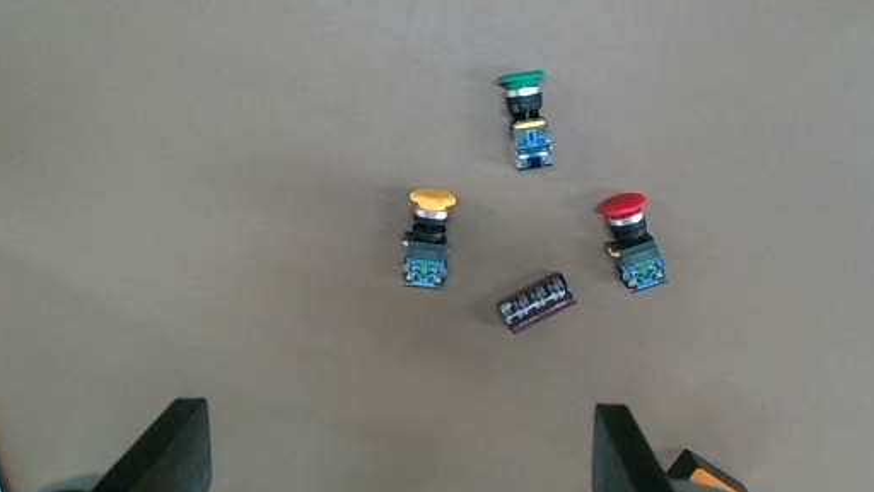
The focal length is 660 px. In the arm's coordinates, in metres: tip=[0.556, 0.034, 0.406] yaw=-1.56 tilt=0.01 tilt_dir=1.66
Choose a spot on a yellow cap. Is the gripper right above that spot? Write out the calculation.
Yellow cap: pixel (431, 199)
Spot straight below the gripper: (438, 199)
Error right in the picture ~ -0.006 m
Error up in the picture ~ 0.000 m
Picture right, in the arm's axes = (cos(yaw), sin(yaw)) = (cos(-1.56), sin(-1.56)) = (0.011, -1.000)
Picture up, in the arm's axes = (-sin(yaw), cos(yaw)) = (1.000, 0.011)
Move = error right * picture right + error up * picture up = -0.006 * (0.011, -1.000) + 0.000 * (1.000, 0.011) = (0.000, 0.006) m
New position = tip + move = (0.556, 0.034) + (0.000, 0.006) = (0.556, 0.040) m
Distance to move = sqrt(0.000**2 + 0.006**2) = 0.006 m
Lined up (within 0.02 m)? 0.006 < 0.02, so yes
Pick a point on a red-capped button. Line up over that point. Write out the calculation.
Red-capped button: pixel (627, 204)
Spot straight below the gripper: (438, 199)
Error right in the picture ~ 0.157 m
Error up in the picture ~ -0.008 m
Picture right, in the arm's axes = (cos(yaw), sin(yaw)) = (cos(-1.56), sin(-1.56)) = (0.011, -1.000)
Picture up, in the arm's axes = (-sin(yaw), cos(yaw)) = (1.000, 0.011)
Move = error right * picture right + error up * picture up = 0.157 * (0.011, -1.000) + (-0.008) * (1.000, 0.011) = (-0.006, -0.157) m
New position = tip + move = (0.556, 0.034) + (-0.006, -0.157) = (0.550, -0.123) m
Distance to move = sqrt((-0.006)**2 + (-0.157)**2) = 0.157 m
Lined up already (within 0.02 m)? 0.157 >= 0.02, so no
